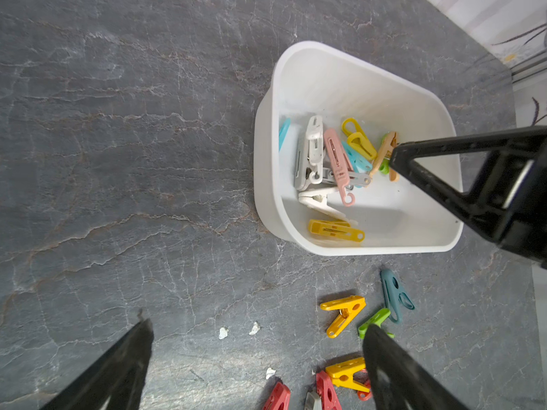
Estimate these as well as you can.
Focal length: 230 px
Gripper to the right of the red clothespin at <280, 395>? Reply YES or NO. NO
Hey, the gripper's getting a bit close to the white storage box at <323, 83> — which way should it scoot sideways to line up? right
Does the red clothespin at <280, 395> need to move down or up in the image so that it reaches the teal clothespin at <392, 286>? up
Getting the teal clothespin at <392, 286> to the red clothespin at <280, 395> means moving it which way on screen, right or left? left
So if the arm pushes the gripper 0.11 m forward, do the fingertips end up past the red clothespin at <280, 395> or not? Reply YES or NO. YES
